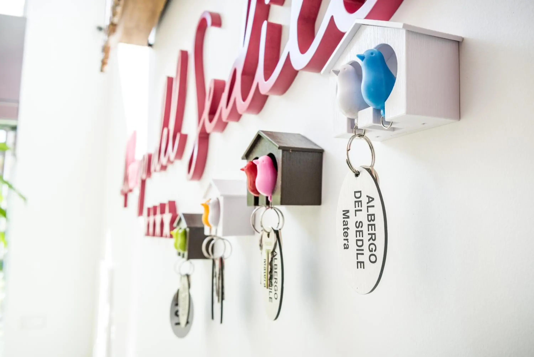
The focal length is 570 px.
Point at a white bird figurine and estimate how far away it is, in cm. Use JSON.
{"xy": [350, 89], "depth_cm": 39.4}
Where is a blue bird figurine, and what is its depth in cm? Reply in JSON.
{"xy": [376, 79], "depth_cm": 37.0}
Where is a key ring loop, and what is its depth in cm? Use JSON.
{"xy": [370, 147], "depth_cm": 40.7}
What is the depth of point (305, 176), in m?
0.517
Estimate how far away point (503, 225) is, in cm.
34.6
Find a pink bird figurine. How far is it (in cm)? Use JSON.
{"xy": [265, 176], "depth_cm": 51.2}
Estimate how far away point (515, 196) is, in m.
0.341
